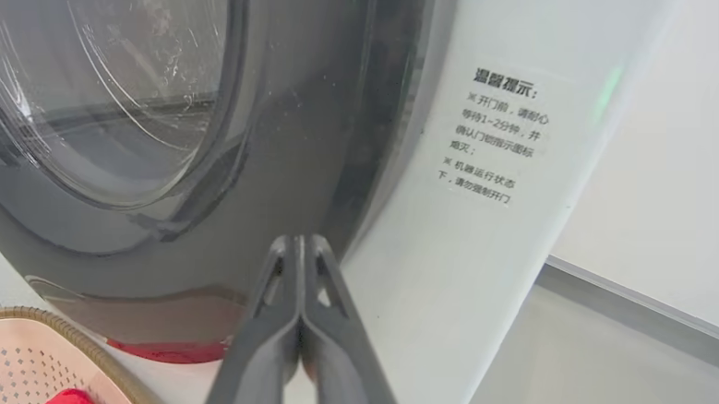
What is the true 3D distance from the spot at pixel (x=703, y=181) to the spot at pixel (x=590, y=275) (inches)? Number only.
9.1
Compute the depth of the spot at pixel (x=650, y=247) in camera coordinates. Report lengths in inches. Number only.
30.8
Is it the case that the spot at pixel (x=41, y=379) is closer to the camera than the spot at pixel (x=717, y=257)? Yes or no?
Yes.
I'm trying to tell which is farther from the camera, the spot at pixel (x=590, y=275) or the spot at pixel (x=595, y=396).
spot at pixel (x=590, y=275)
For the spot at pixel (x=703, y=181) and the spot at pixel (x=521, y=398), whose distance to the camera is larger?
spot at pixel (x=703, y=181)
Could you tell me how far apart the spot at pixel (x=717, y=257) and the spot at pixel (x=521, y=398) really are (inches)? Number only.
14.7
